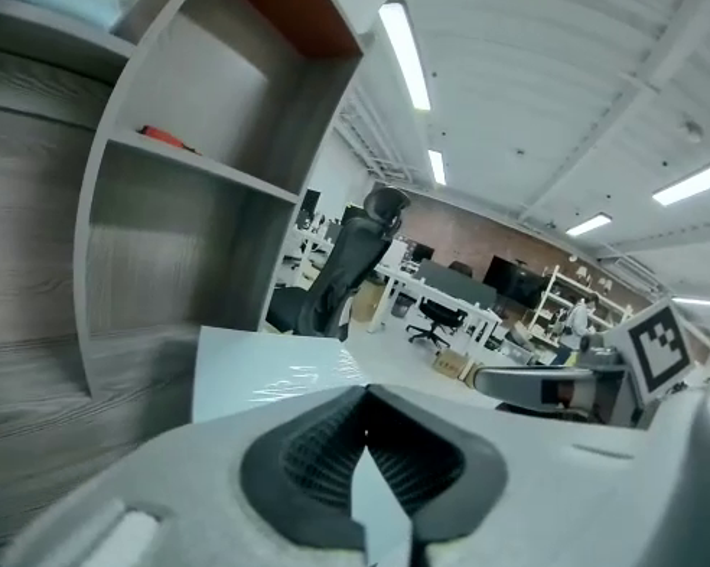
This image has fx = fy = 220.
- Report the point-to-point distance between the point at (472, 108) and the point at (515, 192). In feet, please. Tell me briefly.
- They're about 6.9ft apart.
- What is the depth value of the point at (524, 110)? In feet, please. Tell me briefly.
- It's about 4.9ft away.
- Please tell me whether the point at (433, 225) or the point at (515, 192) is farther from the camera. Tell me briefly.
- The farther one is the point at (433, 225).
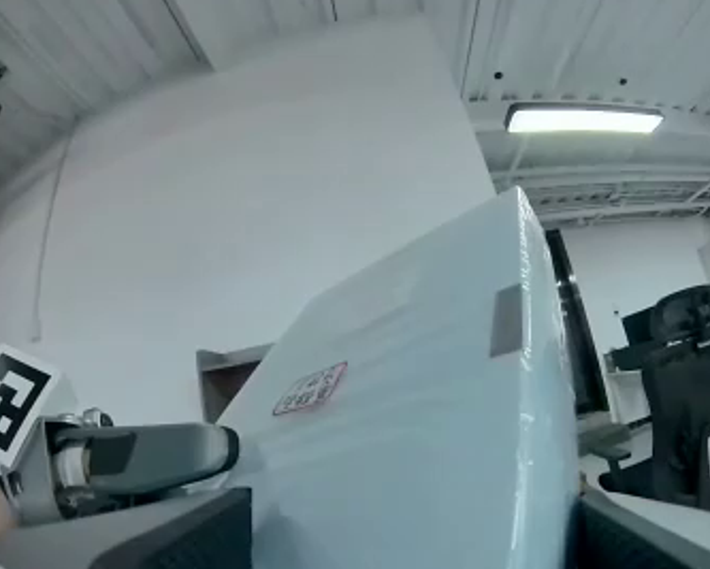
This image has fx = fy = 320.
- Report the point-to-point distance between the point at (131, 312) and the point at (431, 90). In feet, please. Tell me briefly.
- They're about 4.6ft apart.
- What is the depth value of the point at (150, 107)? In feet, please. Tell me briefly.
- It's about 4.8ft away.
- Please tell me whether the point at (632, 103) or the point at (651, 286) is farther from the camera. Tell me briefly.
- The farther one is the point at (651, 286).
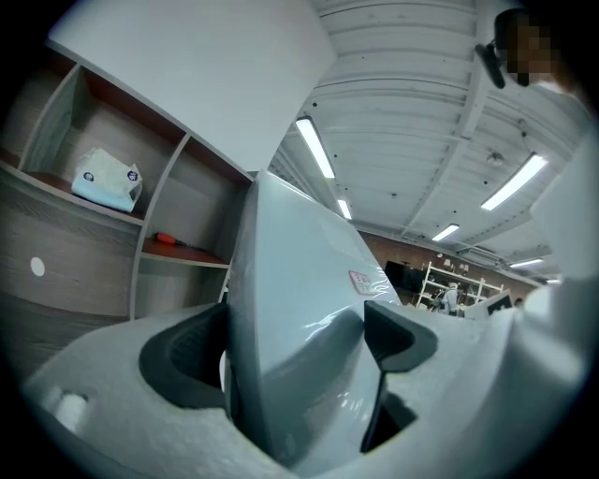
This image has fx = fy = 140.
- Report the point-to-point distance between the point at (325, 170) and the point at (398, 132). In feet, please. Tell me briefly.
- They're about 3.9ft apart.
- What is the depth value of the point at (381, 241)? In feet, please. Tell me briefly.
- It's about 14.6ft away.
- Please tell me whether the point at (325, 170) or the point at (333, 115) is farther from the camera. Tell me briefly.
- The farther one is the point at (325, 170).
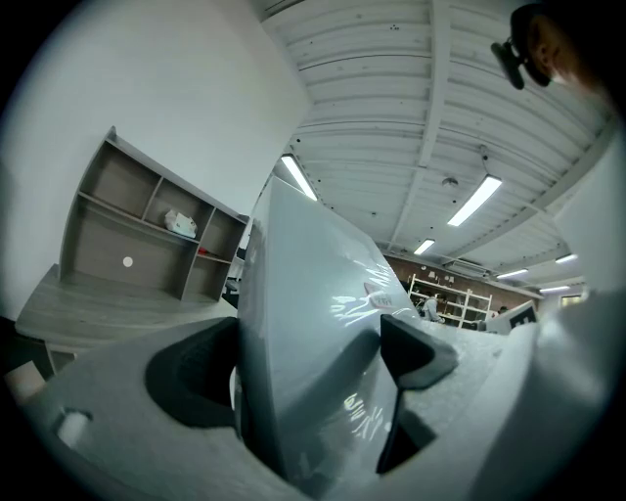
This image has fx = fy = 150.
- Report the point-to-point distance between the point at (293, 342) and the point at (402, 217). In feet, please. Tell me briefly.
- They're about 10.8ft apart.
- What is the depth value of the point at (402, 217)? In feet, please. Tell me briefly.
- It's about 8.9ft away.
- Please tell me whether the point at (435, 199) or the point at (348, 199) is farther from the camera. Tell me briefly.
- The farther one is the point at (348, 199).
